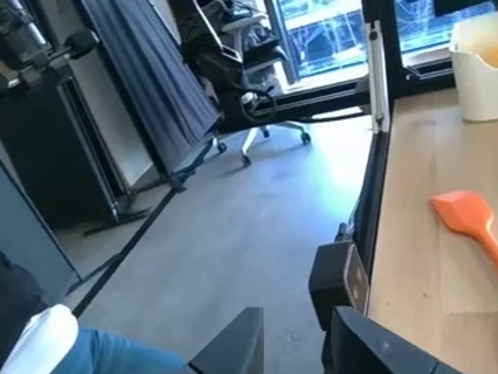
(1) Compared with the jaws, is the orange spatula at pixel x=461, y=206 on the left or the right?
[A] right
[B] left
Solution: [A]
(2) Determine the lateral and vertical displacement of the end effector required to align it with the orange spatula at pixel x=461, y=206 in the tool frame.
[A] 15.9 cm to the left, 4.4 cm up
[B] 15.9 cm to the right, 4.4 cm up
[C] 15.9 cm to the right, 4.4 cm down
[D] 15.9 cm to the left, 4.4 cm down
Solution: [C]
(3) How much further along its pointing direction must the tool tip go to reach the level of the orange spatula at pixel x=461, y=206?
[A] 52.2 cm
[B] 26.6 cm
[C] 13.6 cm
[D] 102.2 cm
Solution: [B]
